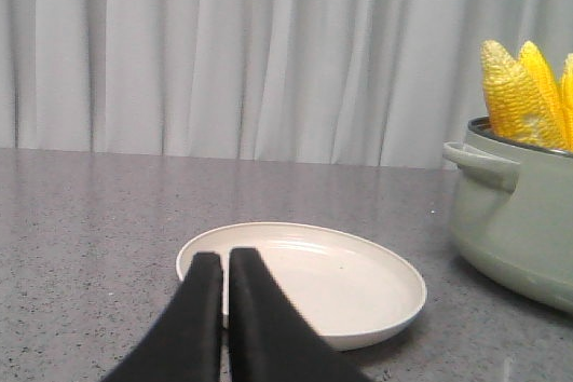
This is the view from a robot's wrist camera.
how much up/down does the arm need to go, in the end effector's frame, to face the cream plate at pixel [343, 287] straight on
Jog 195 mm down.

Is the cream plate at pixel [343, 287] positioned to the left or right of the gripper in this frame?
It's right for the cream plate at pixel [343, 287].

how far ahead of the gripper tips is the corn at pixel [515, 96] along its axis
326 mm.

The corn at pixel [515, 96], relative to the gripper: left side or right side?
I'm going with right.

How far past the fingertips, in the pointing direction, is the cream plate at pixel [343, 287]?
Approx. 266 mm.

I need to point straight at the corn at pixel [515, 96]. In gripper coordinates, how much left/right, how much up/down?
Shift 246 mm right and 51 mm down.

